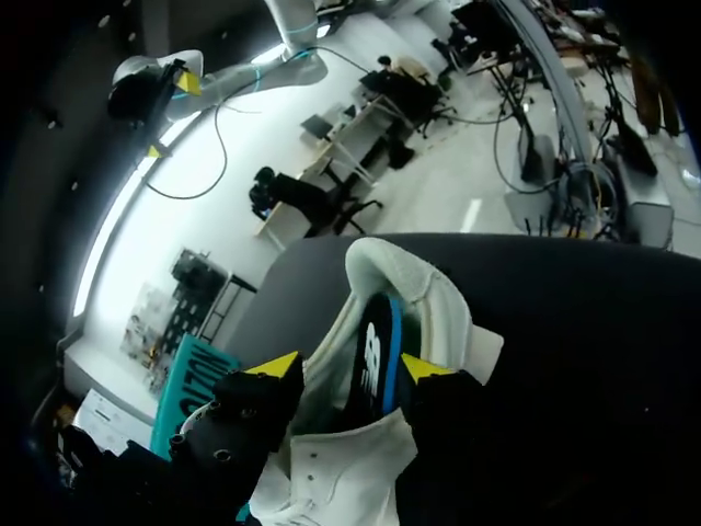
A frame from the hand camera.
The direct distance between the spot at pixel <426, 147> and the padded heel collar seen at <408, 277> works out to 109 inches.
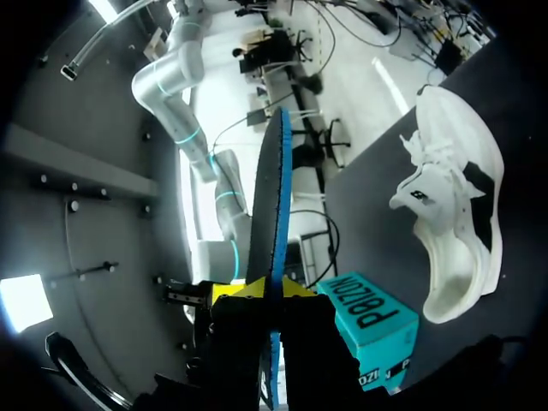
The direct distance between the spot at pixel <193, 234> and the spot at pixel <137, 234> works out to 41 inches.
